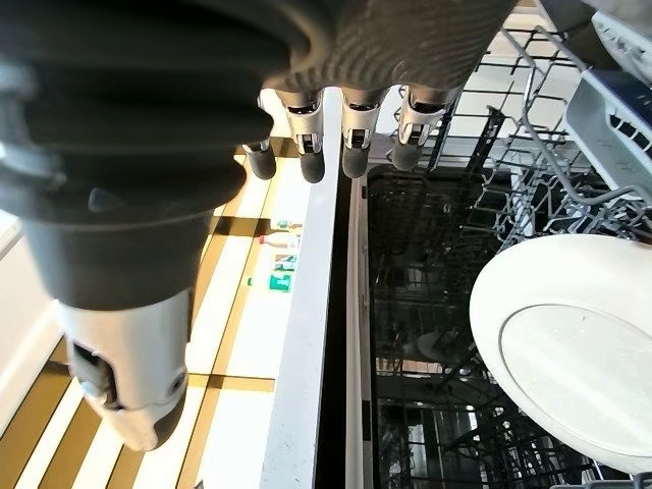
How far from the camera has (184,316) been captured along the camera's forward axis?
8.0 cm

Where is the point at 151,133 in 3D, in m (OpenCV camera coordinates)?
(-0.027, -0.021, 0.055)

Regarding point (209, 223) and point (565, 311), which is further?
point (565, 311)

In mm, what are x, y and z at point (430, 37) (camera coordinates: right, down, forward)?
(28, -52, 76)

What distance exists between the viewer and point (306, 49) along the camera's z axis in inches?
2.79

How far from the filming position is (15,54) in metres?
0.043

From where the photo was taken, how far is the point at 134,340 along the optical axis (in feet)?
0.237

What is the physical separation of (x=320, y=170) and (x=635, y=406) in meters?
0.261

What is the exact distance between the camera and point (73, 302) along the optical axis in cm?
6.5

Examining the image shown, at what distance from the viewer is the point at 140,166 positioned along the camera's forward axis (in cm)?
5.7

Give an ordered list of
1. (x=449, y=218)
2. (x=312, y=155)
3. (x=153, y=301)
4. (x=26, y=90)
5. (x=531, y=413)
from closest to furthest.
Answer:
(x=26, y=90) < (x=153, y=301) < (x=312, y=155) < (x=531, y=413) < (x=449, y=218)

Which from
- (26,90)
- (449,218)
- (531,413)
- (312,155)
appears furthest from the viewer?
(449,218)

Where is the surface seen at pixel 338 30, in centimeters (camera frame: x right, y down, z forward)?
(0.6, -4.9, 6.9)

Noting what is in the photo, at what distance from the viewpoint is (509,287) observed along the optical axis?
0.246 metres

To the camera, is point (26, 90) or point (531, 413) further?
point (531, 413)

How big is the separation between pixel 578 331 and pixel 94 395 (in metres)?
0.278

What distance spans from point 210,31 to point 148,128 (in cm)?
1.9

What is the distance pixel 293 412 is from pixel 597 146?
0.344 meters

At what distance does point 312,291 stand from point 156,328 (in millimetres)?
258

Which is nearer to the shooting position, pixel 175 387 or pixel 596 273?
pixel 175 387

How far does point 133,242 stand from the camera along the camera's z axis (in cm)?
6.1

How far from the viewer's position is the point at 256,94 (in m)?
0.069

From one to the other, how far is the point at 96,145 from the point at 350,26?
0.056 m
